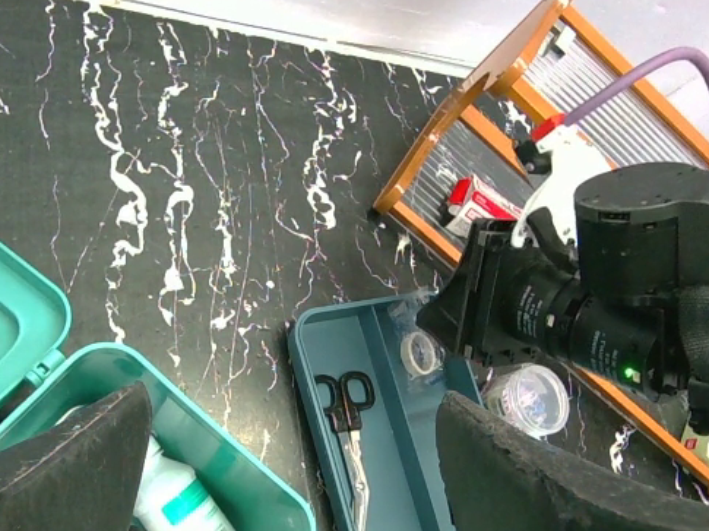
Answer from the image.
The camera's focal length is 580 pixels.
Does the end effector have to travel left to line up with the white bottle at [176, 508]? yes
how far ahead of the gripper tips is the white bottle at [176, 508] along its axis roughly 6 centimeters
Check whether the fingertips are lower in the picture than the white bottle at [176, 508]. no
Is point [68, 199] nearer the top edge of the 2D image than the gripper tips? yes
